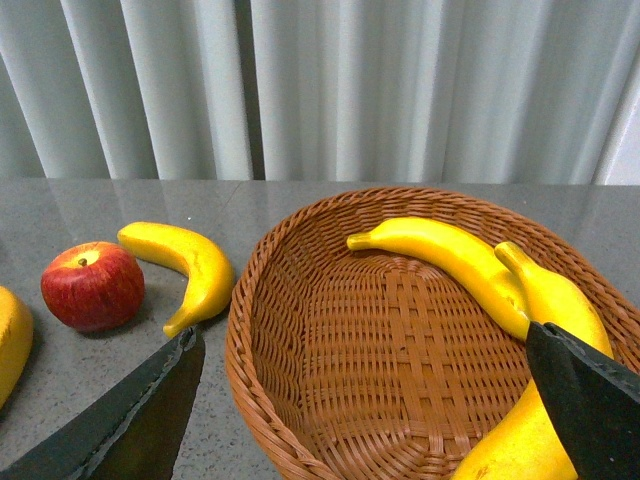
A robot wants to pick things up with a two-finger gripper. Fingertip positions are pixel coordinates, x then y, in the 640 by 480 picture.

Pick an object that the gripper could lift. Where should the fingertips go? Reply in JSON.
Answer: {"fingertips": [[34, 309], [152, 271]]}

